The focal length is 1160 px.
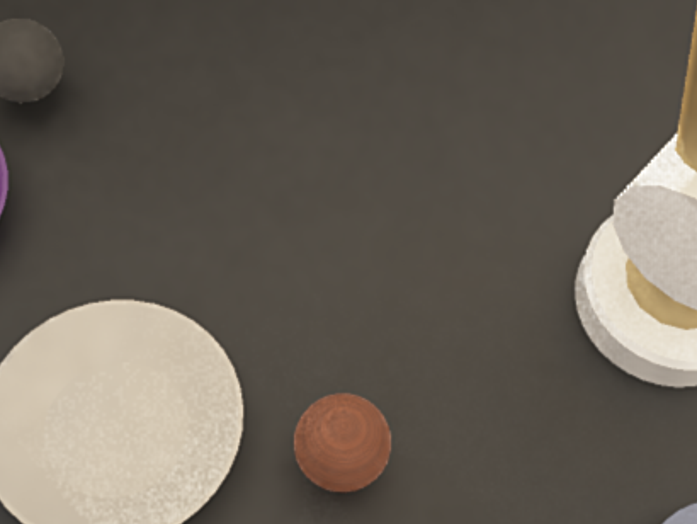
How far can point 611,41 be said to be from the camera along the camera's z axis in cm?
86.1

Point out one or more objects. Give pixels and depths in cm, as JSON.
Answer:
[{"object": "ball", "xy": [342, 443], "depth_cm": 64.9}, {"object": "plate", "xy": [111, 424], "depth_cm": 70.3}]

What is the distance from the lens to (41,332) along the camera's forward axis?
0.710m

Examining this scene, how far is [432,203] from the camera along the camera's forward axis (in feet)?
2.590

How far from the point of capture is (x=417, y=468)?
2.301 ft

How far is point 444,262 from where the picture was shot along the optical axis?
0.768 meters

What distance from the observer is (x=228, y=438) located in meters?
0.685

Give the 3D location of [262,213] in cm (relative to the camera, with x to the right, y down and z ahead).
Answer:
(-5.8, -3.3, 78.0)

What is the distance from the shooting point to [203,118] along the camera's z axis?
81.5cm

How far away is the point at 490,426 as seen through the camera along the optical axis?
0.716m
